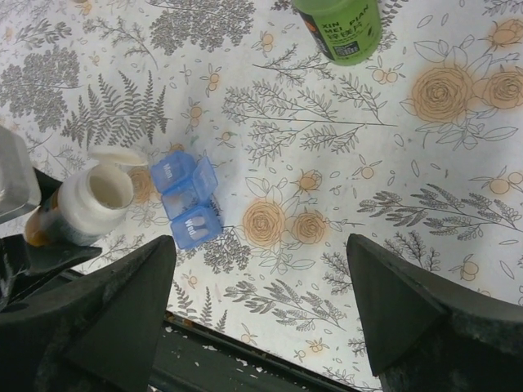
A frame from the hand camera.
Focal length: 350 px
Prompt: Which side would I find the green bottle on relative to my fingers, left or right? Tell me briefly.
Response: Should be right.

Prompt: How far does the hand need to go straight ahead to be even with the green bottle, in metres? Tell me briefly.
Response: Close to 0.144 m.

